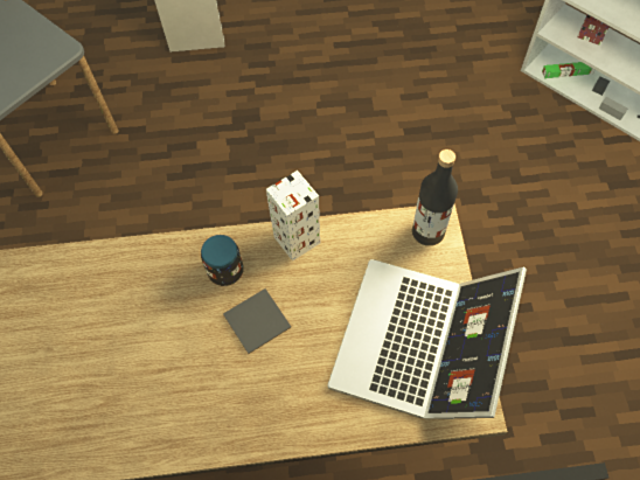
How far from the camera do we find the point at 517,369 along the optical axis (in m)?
2.311

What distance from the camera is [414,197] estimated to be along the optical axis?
262.5 centimetres

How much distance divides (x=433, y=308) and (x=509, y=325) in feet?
0.695

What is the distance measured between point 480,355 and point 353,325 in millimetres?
279

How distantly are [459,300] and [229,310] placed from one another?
490 millimetres

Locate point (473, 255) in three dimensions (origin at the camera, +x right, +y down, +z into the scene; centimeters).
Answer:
(55.7, 5.6, 250.9)

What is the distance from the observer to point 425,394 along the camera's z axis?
1.393 m

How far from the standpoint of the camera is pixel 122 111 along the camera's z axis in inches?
111.72

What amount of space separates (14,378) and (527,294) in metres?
1.682

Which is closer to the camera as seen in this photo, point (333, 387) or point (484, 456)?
point (333, 387)

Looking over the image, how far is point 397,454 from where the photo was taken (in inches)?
86.36

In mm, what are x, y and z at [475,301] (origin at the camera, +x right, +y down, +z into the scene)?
(320, 127, 1419)

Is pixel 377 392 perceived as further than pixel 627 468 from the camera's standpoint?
No

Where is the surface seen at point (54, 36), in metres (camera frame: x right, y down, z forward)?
(-0.911, -0.697, 2.414)

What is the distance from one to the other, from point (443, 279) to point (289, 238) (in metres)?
0.348

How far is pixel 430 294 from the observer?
58.71 inches

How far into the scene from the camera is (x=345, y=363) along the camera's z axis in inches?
56.15

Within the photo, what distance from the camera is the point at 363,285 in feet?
4.939

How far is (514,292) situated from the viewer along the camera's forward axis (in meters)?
1.333

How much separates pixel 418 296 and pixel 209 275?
0.449 meters
